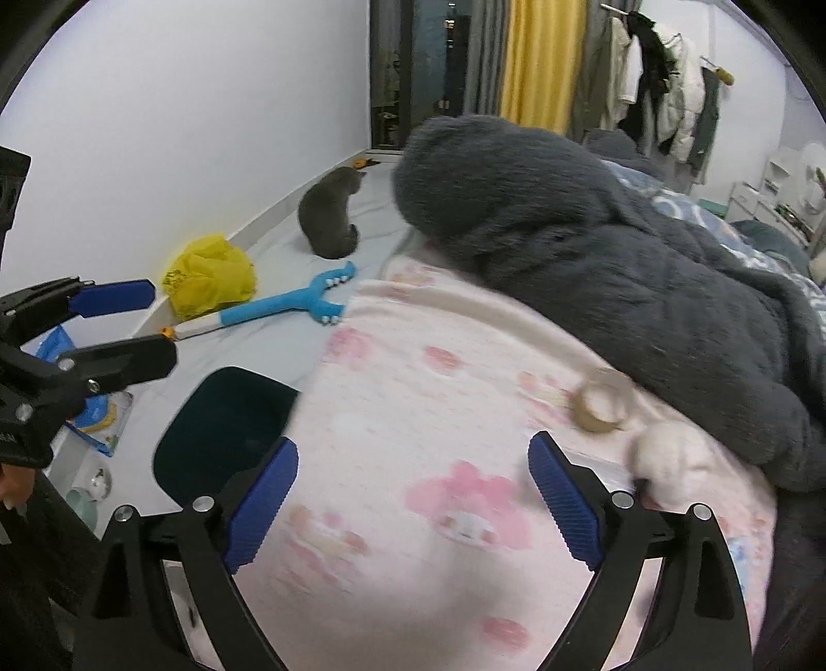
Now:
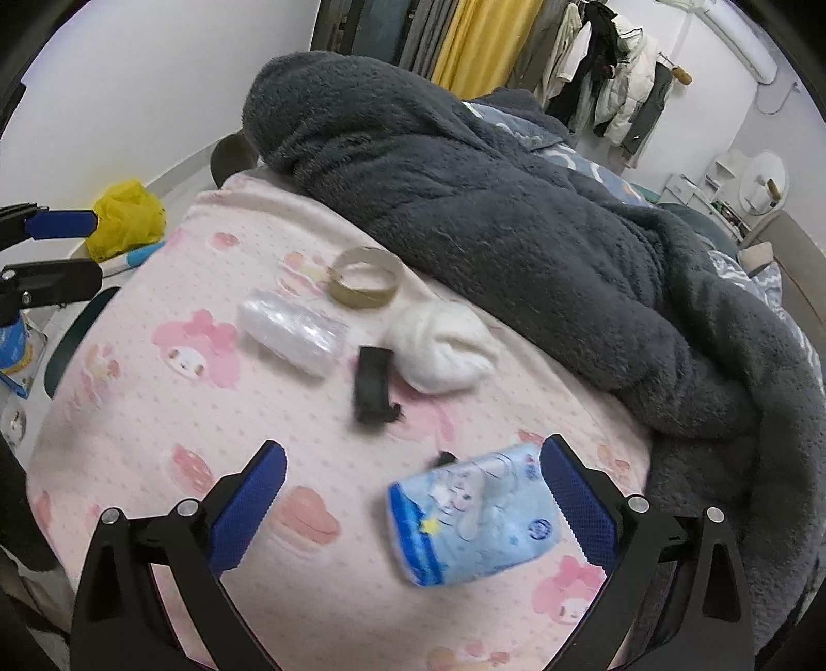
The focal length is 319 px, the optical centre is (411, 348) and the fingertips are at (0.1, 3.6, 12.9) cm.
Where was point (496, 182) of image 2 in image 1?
[679, 279]
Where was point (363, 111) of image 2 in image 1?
[568, 204]
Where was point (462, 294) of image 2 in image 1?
[666, 400]
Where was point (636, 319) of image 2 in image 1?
[782, 406]
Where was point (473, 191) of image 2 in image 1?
[666, 293]
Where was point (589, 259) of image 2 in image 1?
[753, 355]
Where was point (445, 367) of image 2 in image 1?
[689, 489]
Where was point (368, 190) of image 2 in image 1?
[585, 297]
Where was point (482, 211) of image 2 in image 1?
[684, 321]
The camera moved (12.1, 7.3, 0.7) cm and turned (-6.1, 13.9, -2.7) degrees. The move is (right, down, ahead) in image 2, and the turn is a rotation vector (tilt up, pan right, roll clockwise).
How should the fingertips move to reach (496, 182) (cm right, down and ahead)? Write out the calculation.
Match in image 1: (679, 279)
Lens distortion: too large to triangulate
Depth by eye ~ 25.6 cm
Right of the camera ~ 7.8 cm
Down from the camera ~ -15.2 cm
Offset = (right, down, depth) - fingertips = (7.8, -15.2, 25.6) - (0.1, 3.6, 12.9) = (7.7, -18.8, 12.7) cm
Would closing now pinch that exact spot? no
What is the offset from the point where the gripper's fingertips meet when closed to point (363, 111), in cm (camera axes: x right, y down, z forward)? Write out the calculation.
Match in image 1: (568, 204)
Lens distortion: too large to triangulate
Depth by eye ~ 22.1 cm
Right of the camera ~ -4.3 cm
Down from the camera ~ -20.9 cm
Offset = (right, down, depth) - fingertips = (-4.3, -20.9, 22.1) - (0.1, 3.6, 12.9) = (-4.4, -24.5, 9.2) cm
Would closing now pinch that exact spot? no
